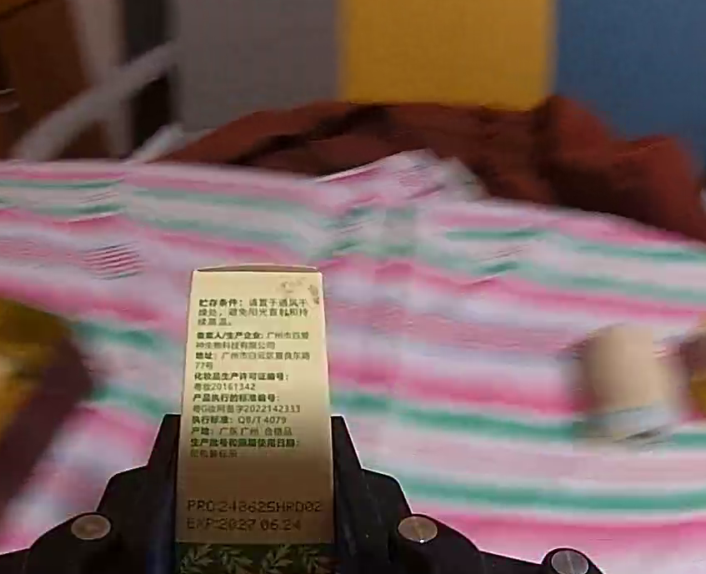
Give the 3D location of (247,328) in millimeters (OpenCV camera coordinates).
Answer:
(-21, 9, 104)

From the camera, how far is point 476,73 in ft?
2.742

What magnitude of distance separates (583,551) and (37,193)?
599mm

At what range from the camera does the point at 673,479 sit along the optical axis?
25.1 centimetres

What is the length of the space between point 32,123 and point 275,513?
142.5 cm

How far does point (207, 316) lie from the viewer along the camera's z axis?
104 millimetres

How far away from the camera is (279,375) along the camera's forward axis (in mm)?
99

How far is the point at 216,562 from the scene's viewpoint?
0.081m

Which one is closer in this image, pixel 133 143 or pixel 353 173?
pixel 353 173

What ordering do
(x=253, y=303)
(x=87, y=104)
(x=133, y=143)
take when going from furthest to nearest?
(x=133, y=143) > (x=87, y=104) > (x=253, y=303)

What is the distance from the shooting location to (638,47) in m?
0.731

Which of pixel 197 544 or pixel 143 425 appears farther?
pixel 143 425

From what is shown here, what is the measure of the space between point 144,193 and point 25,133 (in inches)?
38.19

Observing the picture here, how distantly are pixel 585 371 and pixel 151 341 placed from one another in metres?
0.284

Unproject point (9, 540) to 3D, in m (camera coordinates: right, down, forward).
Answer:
(-0.181, 0.142, 0.209)

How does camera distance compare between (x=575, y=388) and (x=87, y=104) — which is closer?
(x=575, y=388)

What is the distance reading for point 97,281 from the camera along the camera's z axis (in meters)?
0.368

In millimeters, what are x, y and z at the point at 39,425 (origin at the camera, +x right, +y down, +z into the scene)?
(-170, 78, 238)

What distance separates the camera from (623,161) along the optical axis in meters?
0.479

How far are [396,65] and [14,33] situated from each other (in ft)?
3.176

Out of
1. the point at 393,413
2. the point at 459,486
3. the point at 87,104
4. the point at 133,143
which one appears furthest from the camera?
the point at 133,143

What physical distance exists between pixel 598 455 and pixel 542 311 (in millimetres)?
114

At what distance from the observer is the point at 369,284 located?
360mm
